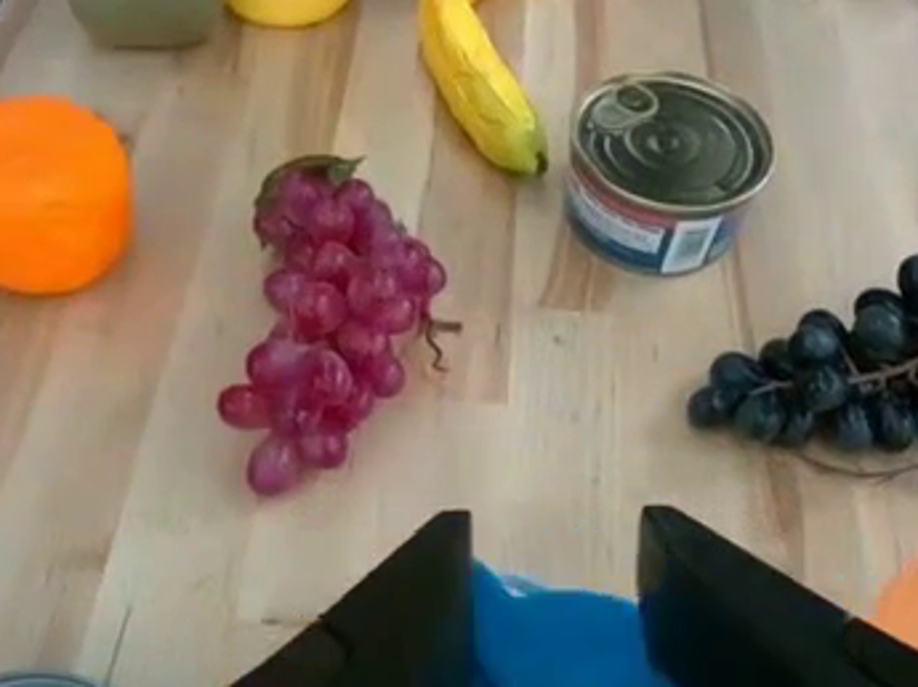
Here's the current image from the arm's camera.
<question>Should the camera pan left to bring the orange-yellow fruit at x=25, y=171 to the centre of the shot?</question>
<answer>yes</answer>
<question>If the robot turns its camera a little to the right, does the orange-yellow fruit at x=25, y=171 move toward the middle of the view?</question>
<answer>no</answer>
